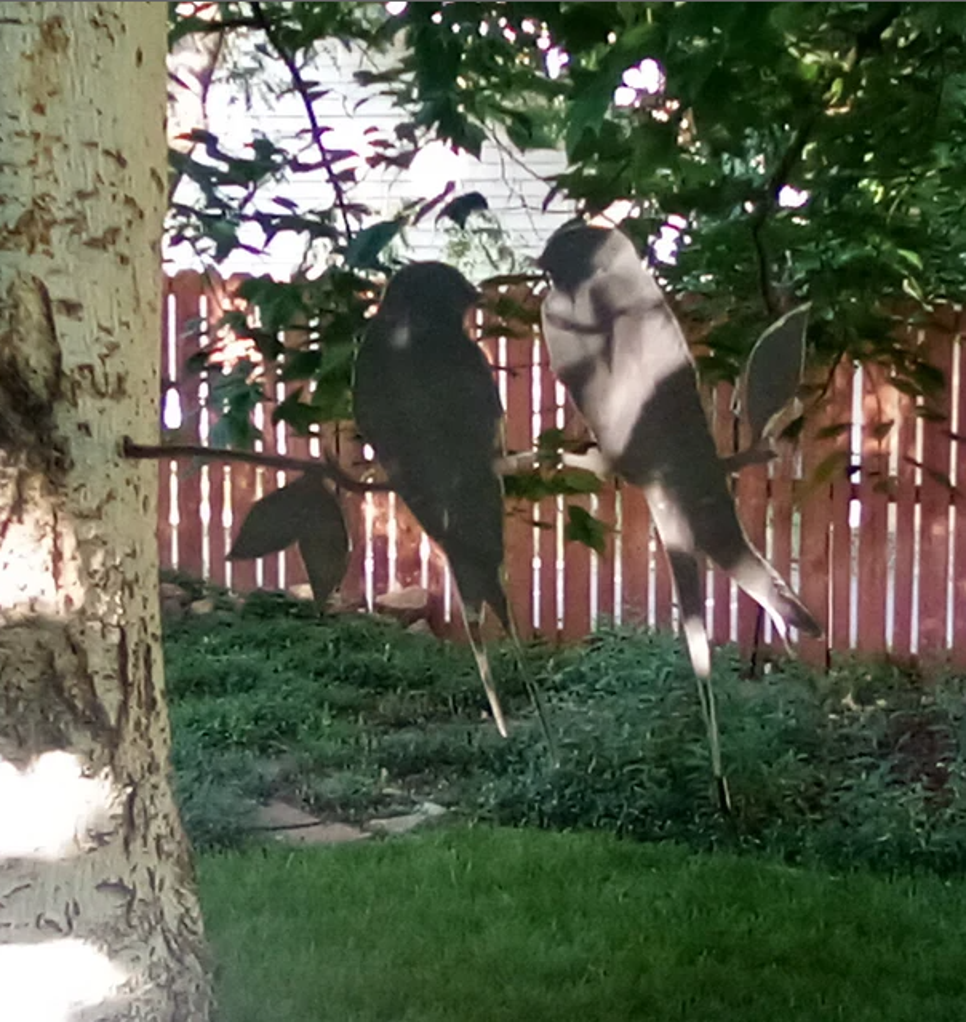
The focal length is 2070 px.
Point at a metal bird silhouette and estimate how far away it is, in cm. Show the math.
Pixel: (654, 429)
Edge pixels: (573, 223), (726, 808)
Size in the image = √((726 − 573)² + (808 − 223)²) = 605 px
True size ≈ 22.2 cm
Depth = focal length × true size ÷ size in the image = 2070 × 22.2 ÷ 605 = 76.0 cm
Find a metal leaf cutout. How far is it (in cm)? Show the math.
Pixel: (773, 375)
Edge pixels: (752, 445), (798, 306)
Size in the image = √((798 − 752)² + (445 − 306)²) = 146 px
True size ≈ 5.4 cm
Depth = focal length × true size ÷ size in the image = 2070 × 5.4 ÷ 146 = 76.6 cm
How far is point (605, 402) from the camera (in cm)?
76.3
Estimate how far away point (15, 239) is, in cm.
80.6
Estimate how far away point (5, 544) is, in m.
0.816
